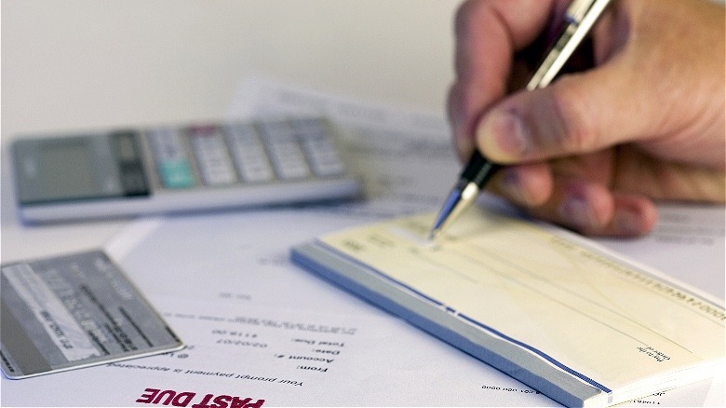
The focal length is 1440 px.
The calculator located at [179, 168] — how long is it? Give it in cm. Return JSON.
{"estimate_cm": 11.8}

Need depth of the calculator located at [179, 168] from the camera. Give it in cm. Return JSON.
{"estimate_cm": 51.9}

